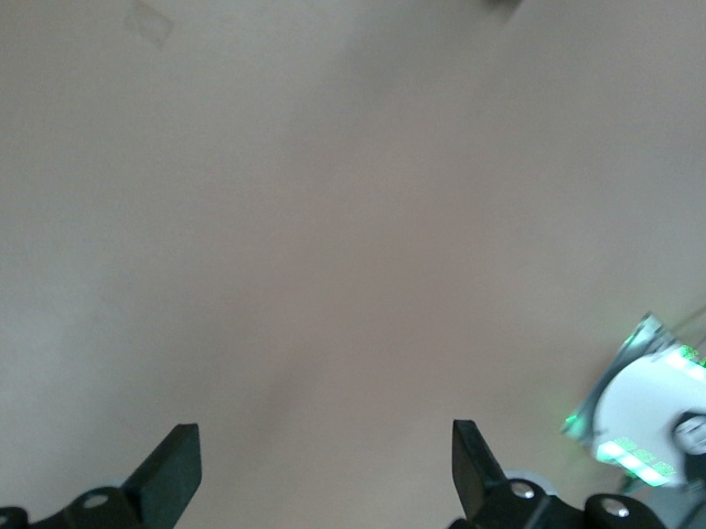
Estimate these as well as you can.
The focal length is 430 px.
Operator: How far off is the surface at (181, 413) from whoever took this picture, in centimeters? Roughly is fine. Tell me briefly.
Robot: Approximately 40 centimetres.
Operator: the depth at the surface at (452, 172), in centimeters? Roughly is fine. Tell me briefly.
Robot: Depth: 42 centimetres.
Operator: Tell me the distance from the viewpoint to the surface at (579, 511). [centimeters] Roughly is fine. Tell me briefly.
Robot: Close to 10 centimetres.
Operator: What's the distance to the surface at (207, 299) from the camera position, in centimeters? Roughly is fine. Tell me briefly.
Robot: It's roughly 38 centimetres from the lens.
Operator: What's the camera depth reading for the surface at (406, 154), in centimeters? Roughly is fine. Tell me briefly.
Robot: Somewhere near 40 centimetres.
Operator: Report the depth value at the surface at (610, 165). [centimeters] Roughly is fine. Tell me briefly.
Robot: Depth: 48 centimetres.
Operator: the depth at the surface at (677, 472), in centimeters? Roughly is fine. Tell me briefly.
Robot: I'd estimate 49 centimetres.
